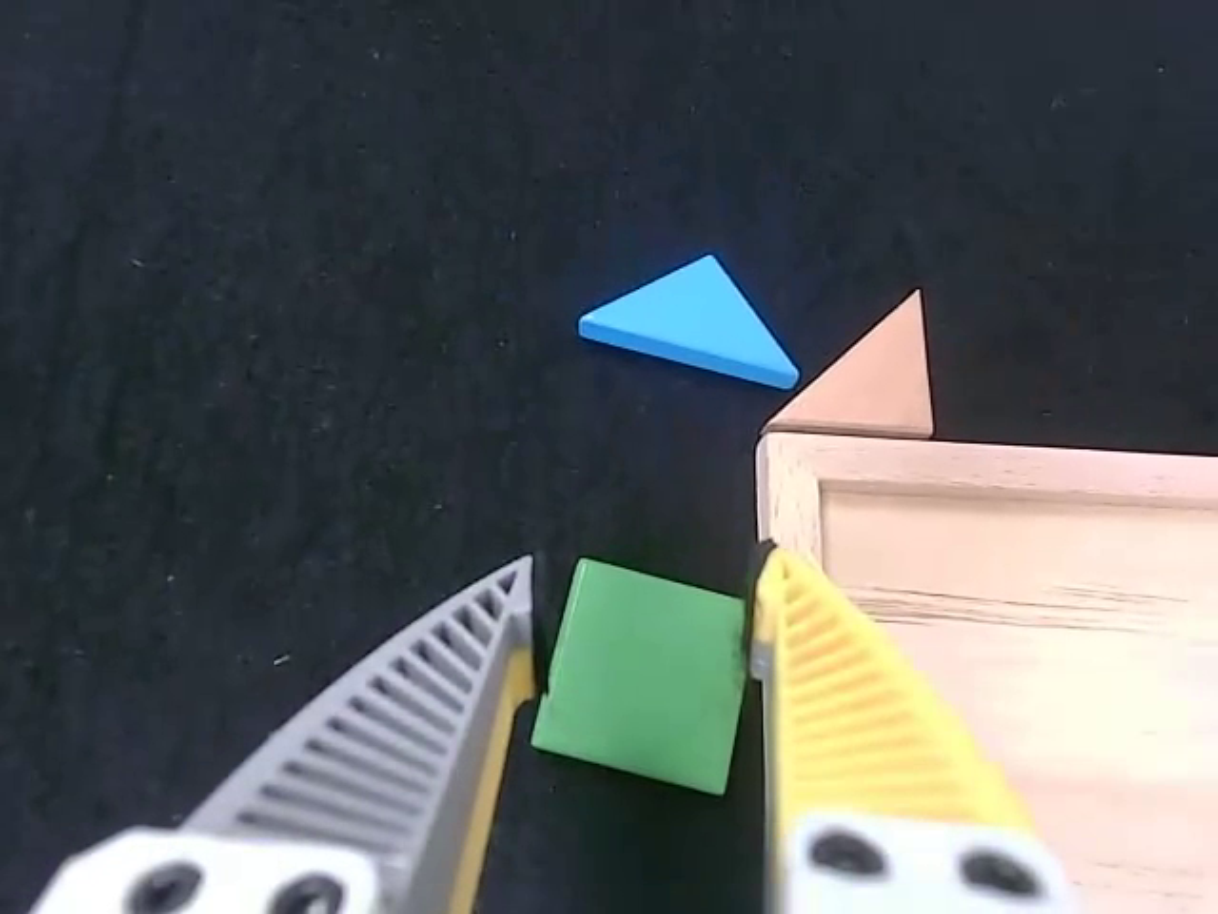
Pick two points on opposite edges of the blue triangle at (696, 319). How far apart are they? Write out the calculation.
Real span ≈ 2.5 cm
Opposite edges: (685, 365), (713, 256)
Span in pixels = sqrt((713 - 685)^2 + (365 - 256)^2) = 113 px
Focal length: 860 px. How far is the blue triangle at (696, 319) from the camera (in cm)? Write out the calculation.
Distance from the camera = focal length * real span / span in pixels = 860 * 2.5 / 113 = 19.0 cm
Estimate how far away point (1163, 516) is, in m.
0.179
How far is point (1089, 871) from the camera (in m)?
0.156
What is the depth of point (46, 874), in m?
0.144
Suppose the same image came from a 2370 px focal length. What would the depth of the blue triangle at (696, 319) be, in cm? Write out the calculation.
Distance from the camera = focal length * real span / span in pixels = 2370 * 2.5 / 113 = 52.4 cm
